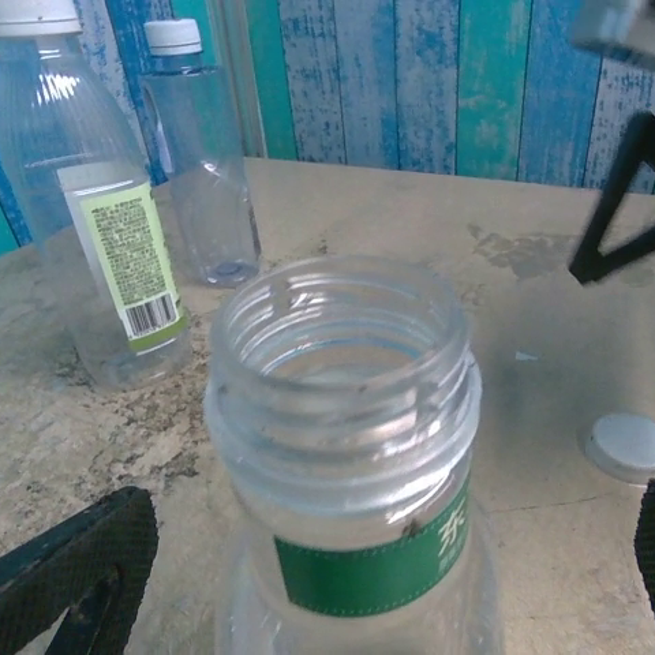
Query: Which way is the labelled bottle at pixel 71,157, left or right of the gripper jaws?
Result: Left.
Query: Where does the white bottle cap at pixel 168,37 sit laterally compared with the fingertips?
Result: Left 14.0 centimetres.
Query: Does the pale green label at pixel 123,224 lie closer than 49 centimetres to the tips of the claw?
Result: Yes.
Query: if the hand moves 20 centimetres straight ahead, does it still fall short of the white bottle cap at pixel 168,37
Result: Yes.
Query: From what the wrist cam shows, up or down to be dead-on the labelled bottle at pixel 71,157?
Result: Up.
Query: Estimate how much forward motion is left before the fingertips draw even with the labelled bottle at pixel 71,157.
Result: 18.1 centimetres.
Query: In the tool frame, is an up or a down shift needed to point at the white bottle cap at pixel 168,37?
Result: Up.
